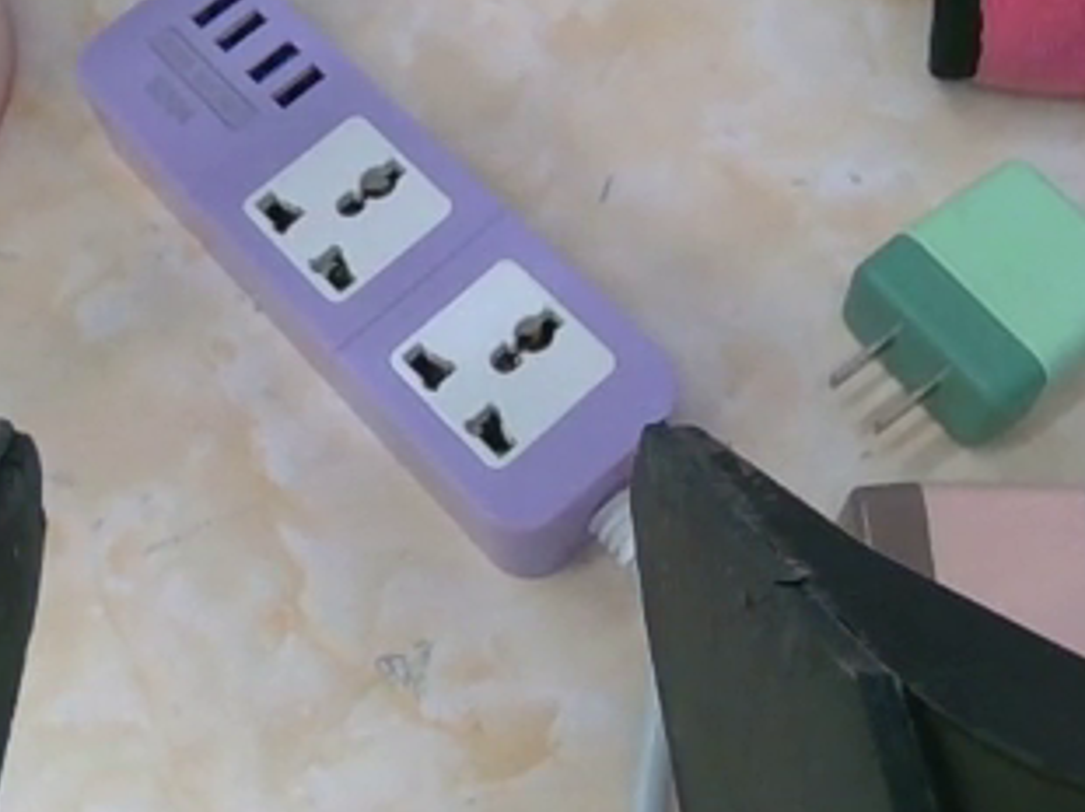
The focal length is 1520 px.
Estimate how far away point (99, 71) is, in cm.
35.0
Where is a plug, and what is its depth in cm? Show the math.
Position in the image: (999, 292)
Opposite edges: (907, 233), (1041, 391)
Apparent size = sqrt((1041 - 907)^2 + (391 - 233)^2) = 207 px
Real size: about 4.0 cm
Distance = focal length * real size / apparent size = 1520 * 4.0 / 207 = 29.4 cm
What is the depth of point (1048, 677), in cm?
8.5
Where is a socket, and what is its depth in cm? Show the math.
Position in the image: (246, 117)
Opposite edges: (291, 337), (466, 171)
Apparent size = sqrt((466 - 291)^2 + (337 - 171)^2) = 241 px
Real size: about 5.1 cm
Distance = focal length * real size / apparent size = 1520 * 5.1 / 241 = 32.2 cm
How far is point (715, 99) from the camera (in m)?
0.36
